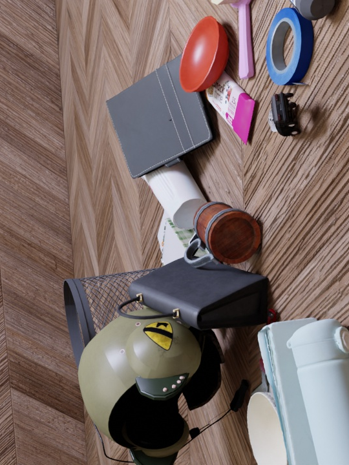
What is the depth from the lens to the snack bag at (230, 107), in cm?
94.1
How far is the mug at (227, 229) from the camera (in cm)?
91.7
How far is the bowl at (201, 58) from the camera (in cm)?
94.9
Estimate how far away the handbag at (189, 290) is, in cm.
88.2
